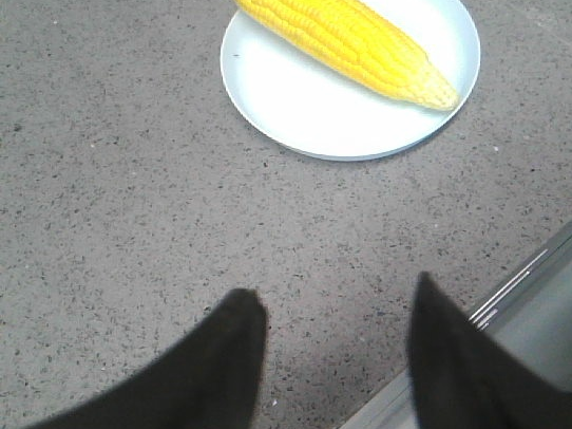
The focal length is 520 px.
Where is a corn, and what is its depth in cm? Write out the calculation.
Location: (322, 19)
Opposite edges: (328, 65), (367, 5)
Size in pixels = sqrt((367 - 328)**2 + (65 - 5)**2) = 72 px
Real size ~ 4.6 cm
Distance = focal length * real size / size in pixels = 520 * 4.6 / 72 = 33.2 cm
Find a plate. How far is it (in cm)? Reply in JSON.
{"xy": [306, 106], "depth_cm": 36.5}
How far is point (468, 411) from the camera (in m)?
0.088
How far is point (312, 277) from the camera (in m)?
0.312
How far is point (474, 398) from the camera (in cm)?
8.6
